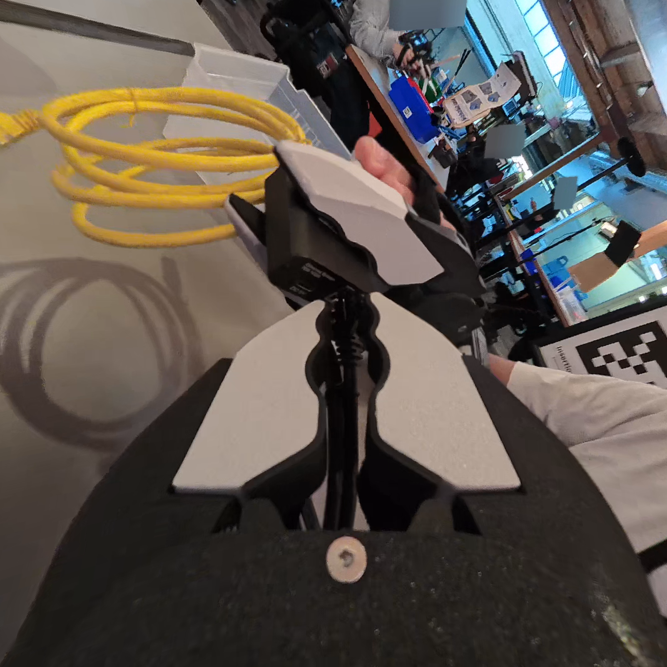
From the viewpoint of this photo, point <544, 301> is 2.37 meters away.
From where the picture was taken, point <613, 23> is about 4.12 meters away.
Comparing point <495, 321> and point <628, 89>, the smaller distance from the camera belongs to point <495, 321>.
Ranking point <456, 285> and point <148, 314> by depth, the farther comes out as point <148, 314>.
